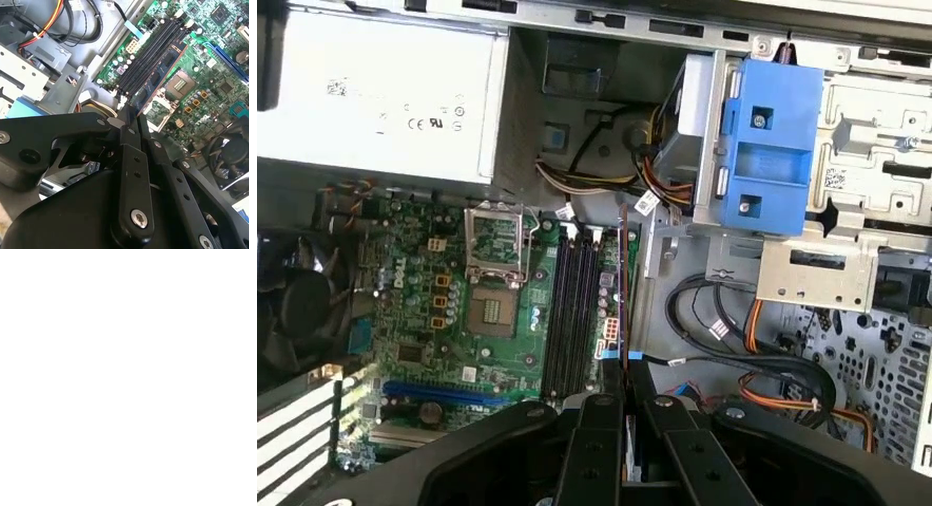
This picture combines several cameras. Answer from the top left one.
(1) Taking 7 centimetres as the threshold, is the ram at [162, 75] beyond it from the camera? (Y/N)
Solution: Y
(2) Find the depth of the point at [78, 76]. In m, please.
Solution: It's about 0.325 metres away.
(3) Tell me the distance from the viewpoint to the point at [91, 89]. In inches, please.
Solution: I'd say 14.4 inches.
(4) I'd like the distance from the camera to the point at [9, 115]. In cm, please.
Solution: It's about 20.5 centimetres away.
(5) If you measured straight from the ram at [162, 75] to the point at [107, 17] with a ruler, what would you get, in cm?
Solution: Around 21.8 centimetres, point to point.
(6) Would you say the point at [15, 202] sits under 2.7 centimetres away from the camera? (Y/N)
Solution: N
